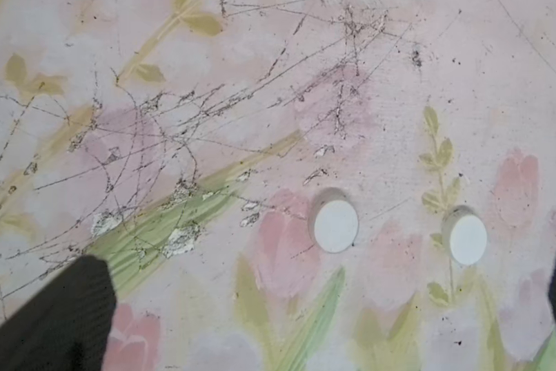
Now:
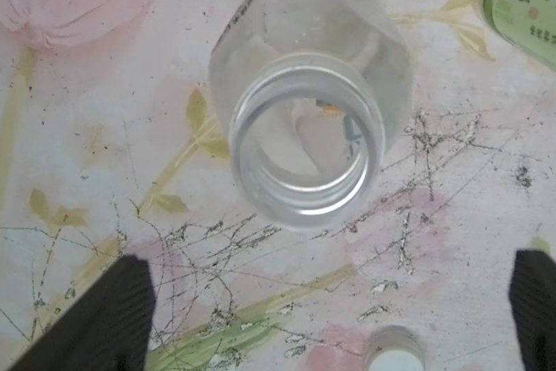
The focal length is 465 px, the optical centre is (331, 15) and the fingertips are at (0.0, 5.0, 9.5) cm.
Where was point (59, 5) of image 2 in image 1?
out of view
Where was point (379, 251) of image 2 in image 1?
[320, 118]
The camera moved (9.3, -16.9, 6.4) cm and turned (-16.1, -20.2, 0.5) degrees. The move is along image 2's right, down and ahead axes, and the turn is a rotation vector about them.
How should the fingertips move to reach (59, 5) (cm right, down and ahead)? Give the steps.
Match in image 1: out of view, so can't triangulate
Depth by eye ~ 26.9 cm
Right of the camera = (x - centre x) * depth / focal length = (59 - 331) * 26.9 / 465 = -15.7 cm
Down from the camera = (y - centre y) * depth / focal length = (5 - 15) * 26.9 / 465 = -0.6 cm
From the fingertips = (right, down, depth) - fingertips = (-15.7, -0.6, 26.9) - (0.0, 5.0, 9.5) = (-15.7, -5.6, 17.4) cm
Is that point where the fingertips would close? no
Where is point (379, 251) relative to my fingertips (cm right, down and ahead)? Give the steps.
Match in image 1: (320, 118)
Lens distortion: small
Corrected for the turn = (320, 118) rotated by (16.1, 20.2, -0.5) degrees = (490, -14)
Parallax in y = -14 - 251 = -265 px
Pixels from centre = -14 - 15 = -29 px
Depth = (focal length * move down - pixels from centre * move ahead) / parallax = (465 * (-16.9) - (-29) * 6.4) / (-265) = (-7858.5 - (-185.6)) / (-265) = -7672.9 / (-265) = 29.0 cm
Right of the camera ~ 2.9 cm
Down from the camera ~ 13.7 cm
From the fingertips = (right, down, depth) - fingertips = (2.9, 13.7, 29.0) - (0.0, 5.0, 9.5) = (2.9, 8.7, 19.5) cm
Is that point where the fingertips would close? no
